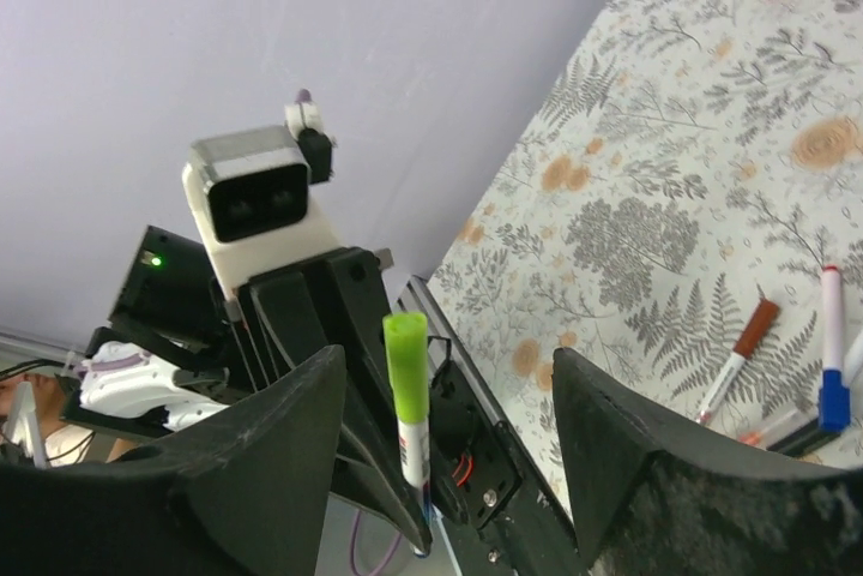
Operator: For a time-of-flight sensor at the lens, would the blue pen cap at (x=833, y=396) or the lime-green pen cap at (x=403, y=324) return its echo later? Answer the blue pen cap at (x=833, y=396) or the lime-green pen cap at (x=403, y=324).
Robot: The blue pen cap.
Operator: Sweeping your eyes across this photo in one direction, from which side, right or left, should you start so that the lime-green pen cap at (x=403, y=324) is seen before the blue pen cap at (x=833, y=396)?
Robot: Left.
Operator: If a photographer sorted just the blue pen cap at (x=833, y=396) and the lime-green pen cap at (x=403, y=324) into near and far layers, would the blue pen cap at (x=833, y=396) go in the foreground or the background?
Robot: The background.
